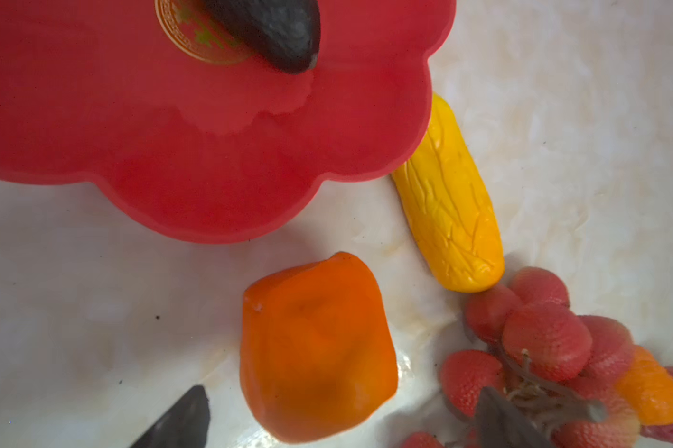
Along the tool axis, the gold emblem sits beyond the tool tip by 144 millimeters.
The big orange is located 26 millimeters from the end effector's fingertips.
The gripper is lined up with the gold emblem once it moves 78 millimeters to the left and 97 millimeters up.
